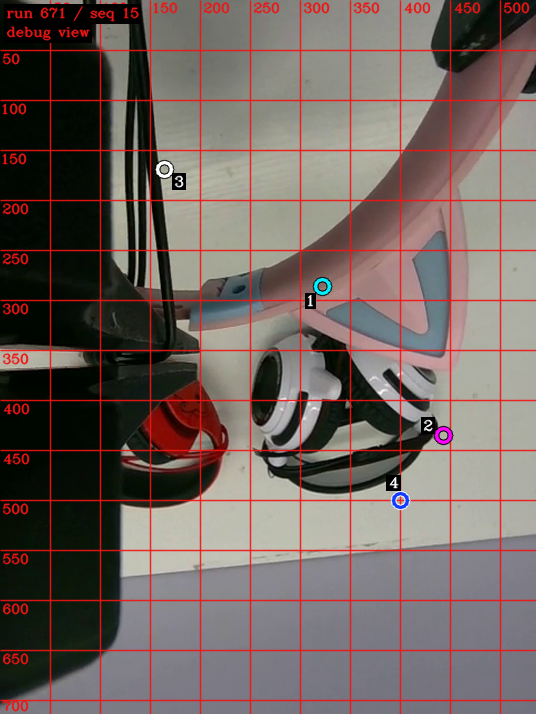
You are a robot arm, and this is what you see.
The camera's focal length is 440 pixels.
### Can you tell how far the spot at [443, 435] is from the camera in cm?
45.9

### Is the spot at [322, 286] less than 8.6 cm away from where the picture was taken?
No.

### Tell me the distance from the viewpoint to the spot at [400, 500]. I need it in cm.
51.3

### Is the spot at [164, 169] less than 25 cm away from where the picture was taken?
No.

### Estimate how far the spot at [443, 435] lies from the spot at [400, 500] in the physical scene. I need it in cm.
10.5

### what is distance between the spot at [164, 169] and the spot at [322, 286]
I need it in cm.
24.9

